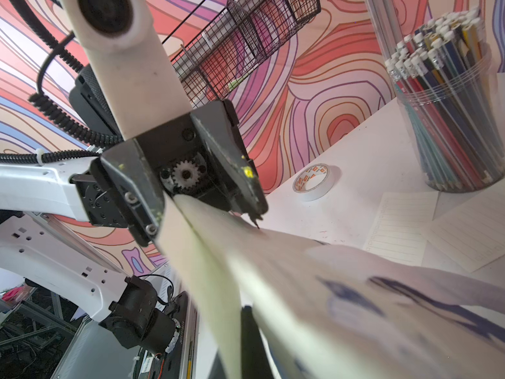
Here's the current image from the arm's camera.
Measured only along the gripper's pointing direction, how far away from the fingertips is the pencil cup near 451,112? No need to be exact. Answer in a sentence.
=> Moving straight along its axis, the tool tip reaches the level of the pencil cup near 451,112 after 8 inches.
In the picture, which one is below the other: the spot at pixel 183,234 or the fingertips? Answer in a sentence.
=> The fingertips appear below the spot at pixel 183,234 in the picture.
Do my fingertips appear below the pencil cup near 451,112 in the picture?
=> Yes.
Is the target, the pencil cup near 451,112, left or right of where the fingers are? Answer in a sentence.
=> In the photo, the pencil cup near 451,112 is found to the right of the gripper.
